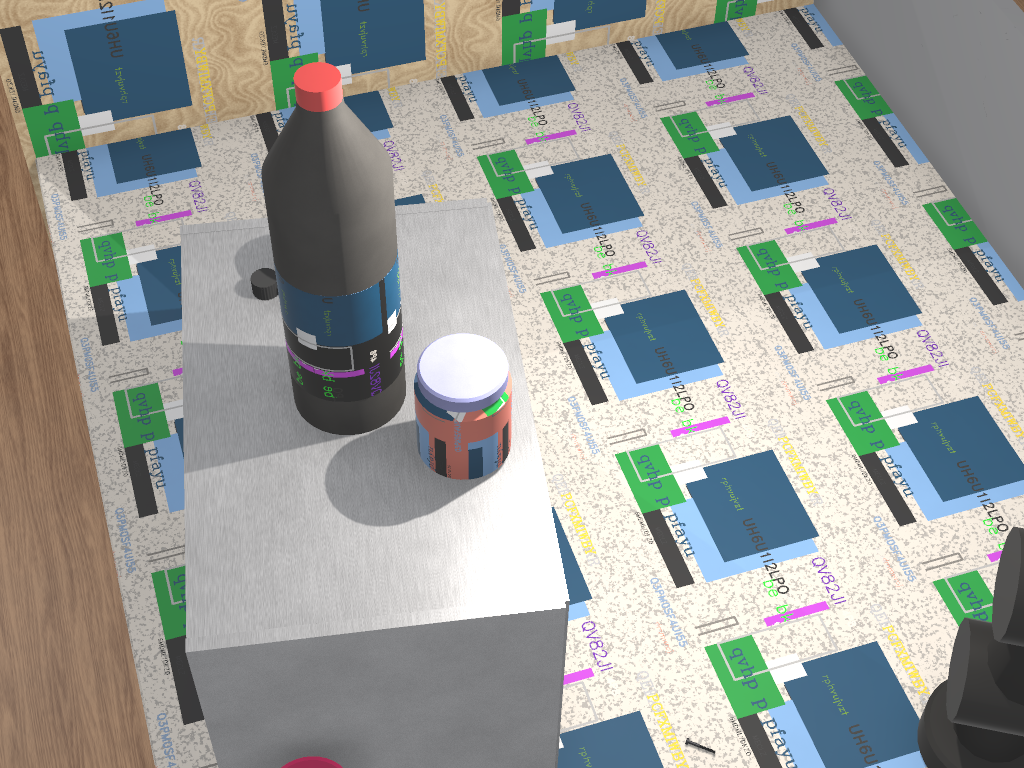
<question>which is deeper the jar at (463, 406) or the cap at (264, 284)</question>
<answer>The cap</answer>
<question>What's the depth to point (86, 241)? Round it.</question>
<answer>Roughly 6 feet</answer>
<question>Of point (853, 76) and the bottle at (336, 260), which one is farther from the camera?</question>
<answer>Point (853, 76)</answer>
<question>Depth reading at point (956, 218)? Round it.</question>
<answer>Roughly 6 feet</answer>
